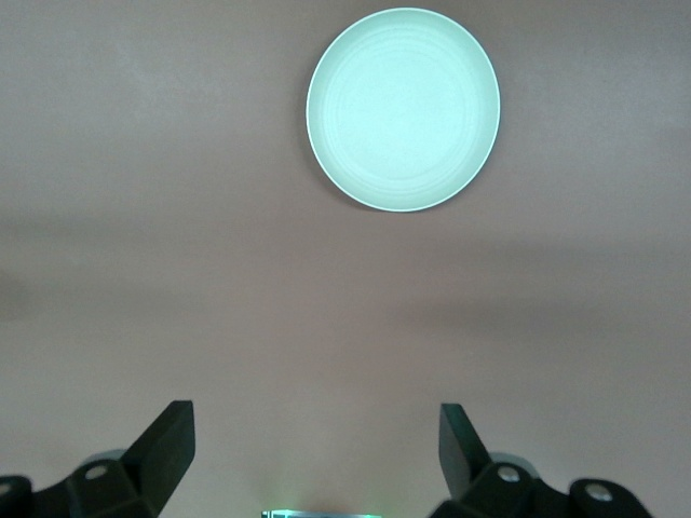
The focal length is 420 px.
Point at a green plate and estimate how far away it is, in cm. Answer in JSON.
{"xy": [404, 92], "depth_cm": 49.7}
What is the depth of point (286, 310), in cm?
57.4
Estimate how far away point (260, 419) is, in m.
0.619
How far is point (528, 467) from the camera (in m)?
0.633
